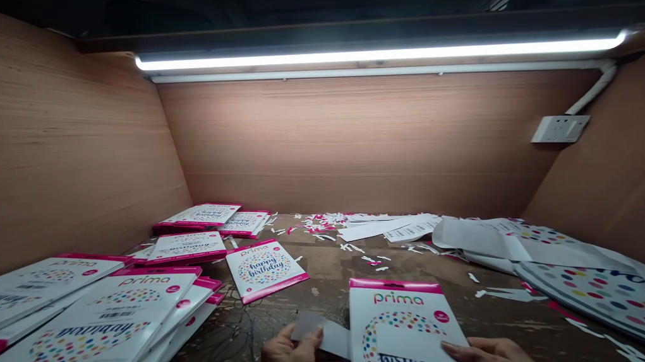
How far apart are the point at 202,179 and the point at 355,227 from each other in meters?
0.583

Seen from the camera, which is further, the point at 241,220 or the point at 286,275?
the point at 241,220

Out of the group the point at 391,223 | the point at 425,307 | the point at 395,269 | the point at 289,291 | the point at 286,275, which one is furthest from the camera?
the point at 391,223

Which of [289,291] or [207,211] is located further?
[207,211]

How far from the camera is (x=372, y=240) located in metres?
0.560

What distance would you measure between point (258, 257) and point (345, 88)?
0.633m

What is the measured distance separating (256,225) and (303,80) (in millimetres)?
580

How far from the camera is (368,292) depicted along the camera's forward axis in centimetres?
30.1

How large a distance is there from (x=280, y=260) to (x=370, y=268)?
210 millimetres

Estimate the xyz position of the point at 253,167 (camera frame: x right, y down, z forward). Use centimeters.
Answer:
(-24.4, -6.0, 68.2)

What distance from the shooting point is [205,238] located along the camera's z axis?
471 millimetres

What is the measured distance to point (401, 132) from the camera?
0.629m

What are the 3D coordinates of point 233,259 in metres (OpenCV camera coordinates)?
(-0.214, 0.250, 0.443)

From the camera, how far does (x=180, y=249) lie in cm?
39.1

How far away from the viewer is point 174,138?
634mm

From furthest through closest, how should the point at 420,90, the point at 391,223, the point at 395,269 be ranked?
the point at 391,223
the point at 420,90
the point at 395,269

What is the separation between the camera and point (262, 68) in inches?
21.12

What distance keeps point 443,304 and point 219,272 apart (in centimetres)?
42.7

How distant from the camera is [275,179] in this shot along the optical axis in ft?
2.307

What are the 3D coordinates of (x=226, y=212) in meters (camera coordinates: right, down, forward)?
(-0.318, 0.139, 0.624)

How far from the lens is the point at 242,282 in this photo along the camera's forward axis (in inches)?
14.56

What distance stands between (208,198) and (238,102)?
456 millimetres

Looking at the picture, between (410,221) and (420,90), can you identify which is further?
(410,221)
